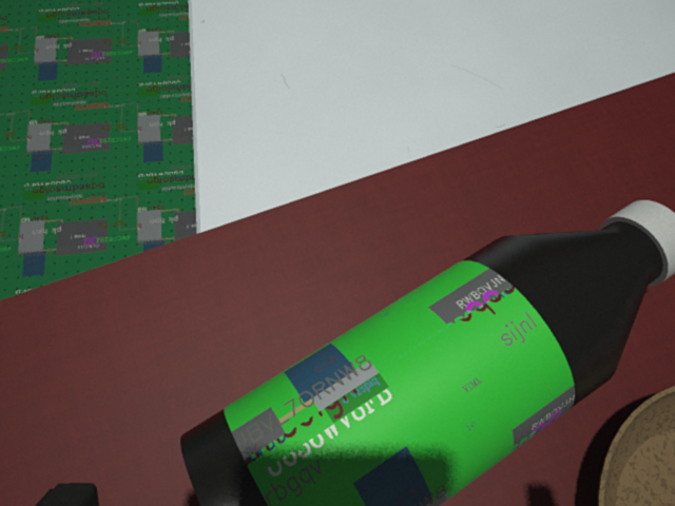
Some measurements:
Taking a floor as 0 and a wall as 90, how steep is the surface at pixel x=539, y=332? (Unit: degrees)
8 degrees
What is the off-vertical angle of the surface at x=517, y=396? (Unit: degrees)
58 degrees
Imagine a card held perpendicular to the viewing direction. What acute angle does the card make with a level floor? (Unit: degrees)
21 degrees
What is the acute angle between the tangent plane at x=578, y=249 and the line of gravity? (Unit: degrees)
55 degrees
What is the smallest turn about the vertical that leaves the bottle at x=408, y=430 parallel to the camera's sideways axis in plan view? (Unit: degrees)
32 degrees
